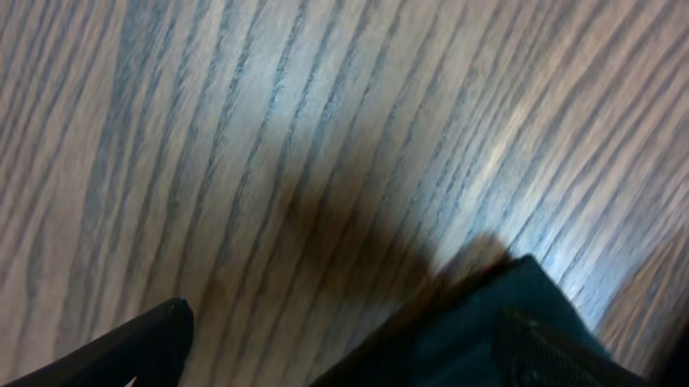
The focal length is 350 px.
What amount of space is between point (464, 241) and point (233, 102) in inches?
3.41

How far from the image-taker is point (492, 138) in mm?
111

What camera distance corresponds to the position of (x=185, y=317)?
0.093 m

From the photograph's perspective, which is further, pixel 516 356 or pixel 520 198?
pixel 520 198

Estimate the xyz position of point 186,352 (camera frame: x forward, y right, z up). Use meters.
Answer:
(0.093, -0.043, -0.043)

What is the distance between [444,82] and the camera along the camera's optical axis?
0.108 meters

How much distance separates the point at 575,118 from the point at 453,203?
0.047 meters

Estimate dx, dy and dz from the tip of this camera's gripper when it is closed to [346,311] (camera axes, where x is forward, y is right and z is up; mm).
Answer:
(23, 1, -6)

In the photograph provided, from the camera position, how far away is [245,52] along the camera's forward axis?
0.106 metres

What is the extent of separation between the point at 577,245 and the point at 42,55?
0.593 feet

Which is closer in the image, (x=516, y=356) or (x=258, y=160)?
(x=516, y=356)

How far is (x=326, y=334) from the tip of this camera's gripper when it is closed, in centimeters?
2.8

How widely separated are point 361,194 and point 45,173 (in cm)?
10.1

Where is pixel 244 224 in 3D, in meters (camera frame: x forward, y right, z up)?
(0.114, -0.033, -0.010)

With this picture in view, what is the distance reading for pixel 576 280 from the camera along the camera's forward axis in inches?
4.63

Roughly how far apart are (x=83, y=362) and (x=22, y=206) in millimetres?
83

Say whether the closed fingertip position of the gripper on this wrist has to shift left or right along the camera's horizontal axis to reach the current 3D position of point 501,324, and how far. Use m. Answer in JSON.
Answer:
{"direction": "right", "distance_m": 0.042}

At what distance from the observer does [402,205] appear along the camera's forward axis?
0.113 metres

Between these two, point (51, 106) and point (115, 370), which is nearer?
point (115, 370)

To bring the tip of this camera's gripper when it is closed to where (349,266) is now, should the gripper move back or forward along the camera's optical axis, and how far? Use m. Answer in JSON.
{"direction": "forward", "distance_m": 0.021}

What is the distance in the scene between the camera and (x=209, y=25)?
0.105m

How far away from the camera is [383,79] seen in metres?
0.108

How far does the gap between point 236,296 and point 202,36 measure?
83mm

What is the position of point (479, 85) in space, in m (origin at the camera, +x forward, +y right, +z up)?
(0.109, 0.042, 0.034)

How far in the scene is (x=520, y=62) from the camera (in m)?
0.108
